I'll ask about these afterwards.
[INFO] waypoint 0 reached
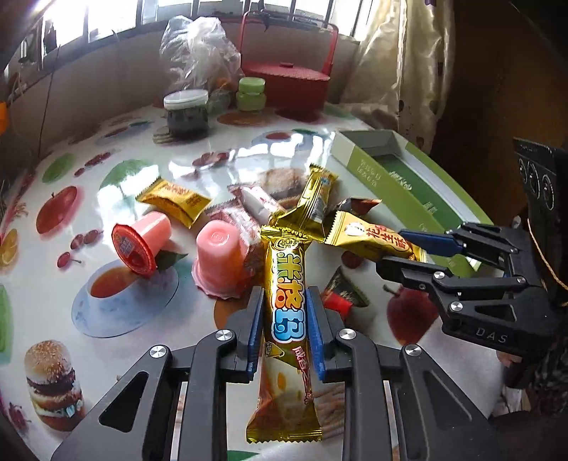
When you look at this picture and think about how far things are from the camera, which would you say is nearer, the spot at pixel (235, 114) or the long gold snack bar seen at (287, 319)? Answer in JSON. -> {"estimate": "long gold snack bar seen at (287, 319)"}
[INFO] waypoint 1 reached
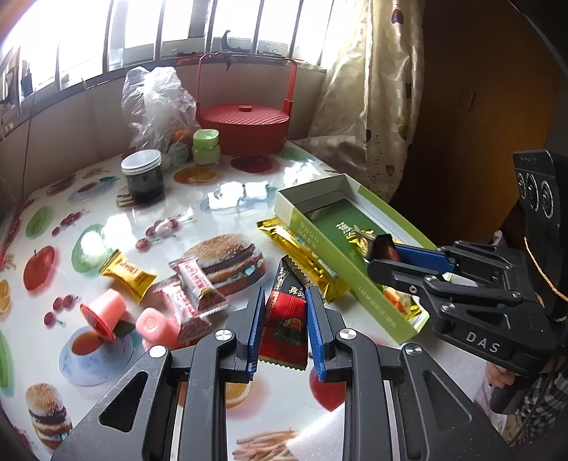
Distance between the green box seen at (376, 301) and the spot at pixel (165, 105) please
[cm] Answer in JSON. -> {"estimate_cm": 45.9}
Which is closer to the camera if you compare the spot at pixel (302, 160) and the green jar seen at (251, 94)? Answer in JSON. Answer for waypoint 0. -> {"estimate": "spot at pixel (302, 160)"}
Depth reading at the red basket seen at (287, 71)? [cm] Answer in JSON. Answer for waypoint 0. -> {"estimate_cm": 36.4}
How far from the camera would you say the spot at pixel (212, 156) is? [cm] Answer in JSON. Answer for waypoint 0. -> {"estimate_cm": 25.2}
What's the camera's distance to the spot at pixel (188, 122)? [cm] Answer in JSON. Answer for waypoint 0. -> {"estimate_cm": 27.0}
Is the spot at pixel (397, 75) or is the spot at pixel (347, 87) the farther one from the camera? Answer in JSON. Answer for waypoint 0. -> {"estimate": "spot at pixel (347, 87)"}
